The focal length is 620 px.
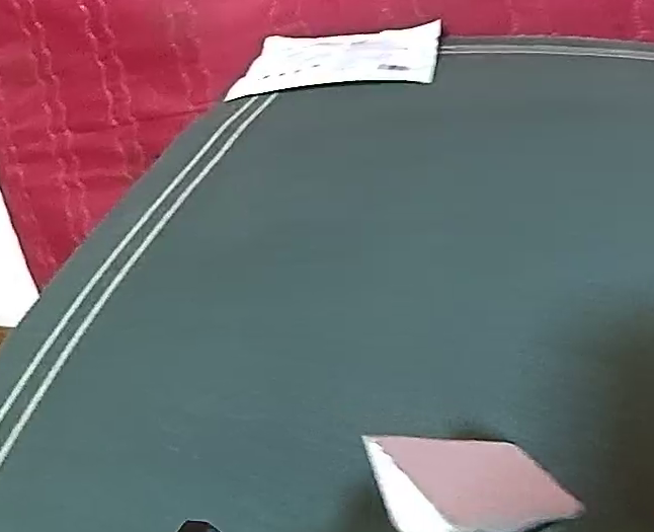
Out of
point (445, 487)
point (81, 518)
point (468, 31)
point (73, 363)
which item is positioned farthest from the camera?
point (468, 31)

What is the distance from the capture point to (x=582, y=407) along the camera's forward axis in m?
0.17

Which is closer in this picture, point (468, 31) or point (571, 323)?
point (571, 323)

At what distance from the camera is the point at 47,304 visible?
0.28m

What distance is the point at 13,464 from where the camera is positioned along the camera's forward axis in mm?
202

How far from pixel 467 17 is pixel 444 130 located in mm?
185

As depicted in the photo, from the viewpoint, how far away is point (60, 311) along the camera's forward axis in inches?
10.66

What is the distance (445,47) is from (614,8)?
136 millimetres

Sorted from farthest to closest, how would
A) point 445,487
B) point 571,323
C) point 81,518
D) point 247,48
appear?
point 247,48 > point 571,323 > point 81,518 > point 445,487

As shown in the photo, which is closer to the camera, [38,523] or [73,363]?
[38,523]

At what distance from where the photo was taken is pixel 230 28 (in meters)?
0.53

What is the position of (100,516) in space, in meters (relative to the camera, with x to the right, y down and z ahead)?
(-0.074, 0.075, 0.177)

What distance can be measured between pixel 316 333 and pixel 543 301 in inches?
3.24

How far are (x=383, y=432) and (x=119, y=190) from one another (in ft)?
1.85

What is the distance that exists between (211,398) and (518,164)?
184mm

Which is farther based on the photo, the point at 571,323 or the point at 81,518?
the point at 571,323

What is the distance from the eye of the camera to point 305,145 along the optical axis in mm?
351

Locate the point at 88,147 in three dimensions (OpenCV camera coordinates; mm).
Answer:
(-267, -135, 652)

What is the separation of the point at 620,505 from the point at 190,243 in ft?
0.72

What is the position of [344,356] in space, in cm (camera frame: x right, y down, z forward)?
(0.6, 3.1, 21.1)

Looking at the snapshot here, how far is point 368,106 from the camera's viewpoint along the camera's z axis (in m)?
0.38

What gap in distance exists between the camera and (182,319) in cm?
24.7

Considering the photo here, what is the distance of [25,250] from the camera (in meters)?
0.79
